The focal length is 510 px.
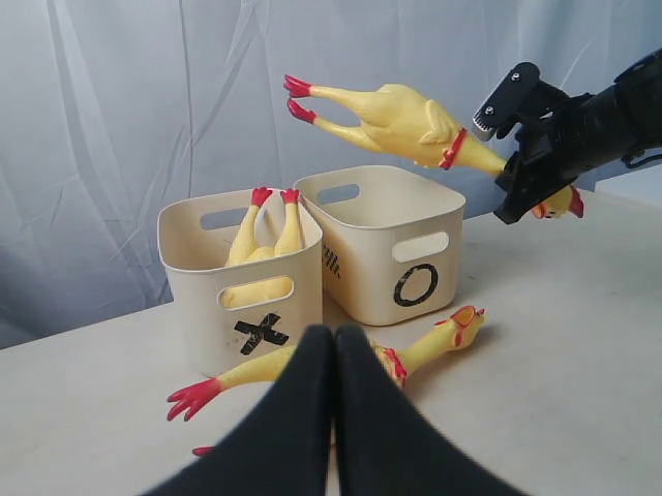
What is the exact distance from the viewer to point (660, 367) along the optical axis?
1.801 feet

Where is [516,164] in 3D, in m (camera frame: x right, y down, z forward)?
(0.175, -0.056, 0.479)

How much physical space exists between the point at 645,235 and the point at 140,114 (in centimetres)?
83.5

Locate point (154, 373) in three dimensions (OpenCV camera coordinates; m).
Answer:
(-0.201, 0.171, 0.587)

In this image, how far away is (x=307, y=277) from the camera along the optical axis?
0.56 metres

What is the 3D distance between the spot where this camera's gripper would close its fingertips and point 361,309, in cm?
52.8

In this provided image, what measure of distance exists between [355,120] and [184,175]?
1.043 ft

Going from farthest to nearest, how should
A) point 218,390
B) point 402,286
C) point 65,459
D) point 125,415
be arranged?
point 402,286
point 125,415
point 65,459
point 218,390

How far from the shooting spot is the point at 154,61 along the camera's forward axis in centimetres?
74.9

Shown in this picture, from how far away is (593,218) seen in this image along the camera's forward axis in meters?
0.93

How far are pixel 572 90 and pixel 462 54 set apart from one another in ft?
0.99

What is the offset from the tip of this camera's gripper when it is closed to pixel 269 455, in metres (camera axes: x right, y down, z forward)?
(-0.010, -0.002, -0.053)

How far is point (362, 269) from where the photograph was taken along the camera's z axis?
612 millimetres

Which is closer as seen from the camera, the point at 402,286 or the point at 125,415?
the point at 125,415

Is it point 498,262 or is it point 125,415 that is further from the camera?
point 498,262

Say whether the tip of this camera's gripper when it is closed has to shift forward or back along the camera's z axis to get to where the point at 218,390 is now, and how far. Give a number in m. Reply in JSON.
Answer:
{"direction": "forward", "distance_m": 0.293}

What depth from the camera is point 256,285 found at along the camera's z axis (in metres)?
0.55

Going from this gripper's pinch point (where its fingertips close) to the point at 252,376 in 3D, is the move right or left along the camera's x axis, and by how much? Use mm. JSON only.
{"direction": "left", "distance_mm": 67}

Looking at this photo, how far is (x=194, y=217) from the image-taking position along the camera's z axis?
71.6 centimetres

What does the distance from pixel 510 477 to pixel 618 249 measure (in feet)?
1.70

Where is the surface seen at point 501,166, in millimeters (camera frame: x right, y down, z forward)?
(169, -57, 505)

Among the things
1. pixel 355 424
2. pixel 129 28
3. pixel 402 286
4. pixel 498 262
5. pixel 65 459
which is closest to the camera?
pixel 355 424

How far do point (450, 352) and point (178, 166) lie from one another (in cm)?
50.9

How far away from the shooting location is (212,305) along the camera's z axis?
1.711ft

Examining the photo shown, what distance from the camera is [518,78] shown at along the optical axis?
1.532ft

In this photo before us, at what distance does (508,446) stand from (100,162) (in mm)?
665

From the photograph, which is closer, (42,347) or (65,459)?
(65,459)
